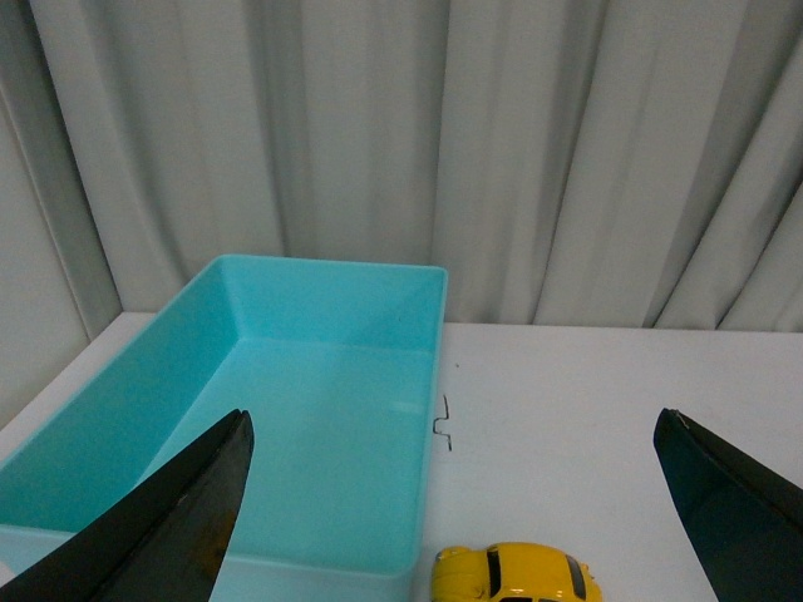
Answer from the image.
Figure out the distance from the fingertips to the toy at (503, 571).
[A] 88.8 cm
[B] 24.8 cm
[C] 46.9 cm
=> [B]
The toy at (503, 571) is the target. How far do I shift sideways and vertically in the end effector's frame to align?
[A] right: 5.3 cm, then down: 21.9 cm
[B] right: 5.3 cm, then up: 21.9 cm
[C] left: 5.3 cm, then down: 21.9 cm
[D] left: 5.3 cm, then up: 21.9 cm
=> [A]
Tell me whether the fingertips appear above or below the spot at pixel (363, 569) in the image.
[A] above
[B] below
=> [A]
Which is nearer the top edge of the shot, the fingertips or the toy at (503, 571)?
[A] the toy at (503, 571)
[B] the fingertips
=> [B]
